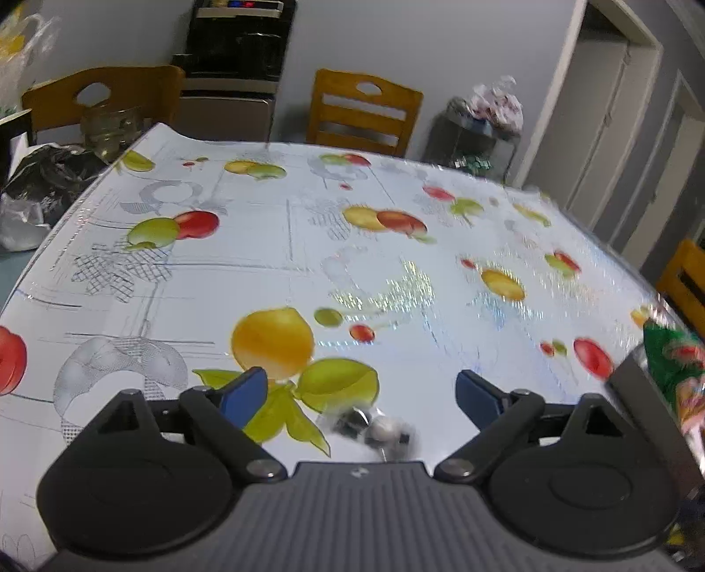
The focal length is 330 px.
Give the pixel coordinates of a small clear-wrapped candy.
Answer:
(374, 429)

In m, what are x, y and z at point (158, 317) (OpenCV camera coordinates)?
(-0.134, 0.015, 0.190)

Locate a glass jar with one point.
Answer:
(110, 127)

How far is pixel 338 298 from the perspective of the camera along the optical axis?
24.9cm

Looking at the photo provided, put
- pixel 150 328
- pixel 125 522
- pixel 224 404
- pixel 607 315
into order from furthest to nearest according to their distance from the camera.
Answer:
1. pixel 607 315
2. pixel 150 328
3. pixel 224 404
4. pixel 125 522

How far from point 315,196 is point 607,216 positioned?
8.188 ft

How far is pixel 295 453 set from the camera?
14.9cm

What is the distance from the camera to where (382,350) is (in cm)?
21.9

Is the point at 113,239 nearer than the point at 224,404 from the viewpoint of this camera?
No

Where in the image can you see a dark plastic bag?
(44, 176)

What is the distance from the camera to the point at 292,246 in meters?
0.29

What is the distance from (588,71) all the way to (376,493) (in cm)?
290.6

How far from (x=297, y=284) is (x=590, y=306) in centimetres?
36.0

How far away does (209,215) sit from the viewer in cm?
29.6

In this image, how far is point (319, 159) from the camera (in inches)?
19.23

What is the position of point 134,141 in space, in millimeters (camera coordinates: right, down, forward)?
(-318, -217, 345)

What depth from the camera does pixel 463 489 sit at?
0.165 feet

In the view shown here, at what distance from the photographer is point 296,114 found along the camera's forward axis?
119.8 centimetres

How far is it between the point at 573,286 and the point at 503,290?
0.15m

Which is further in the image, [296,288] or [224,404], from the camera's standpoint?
[296,288]
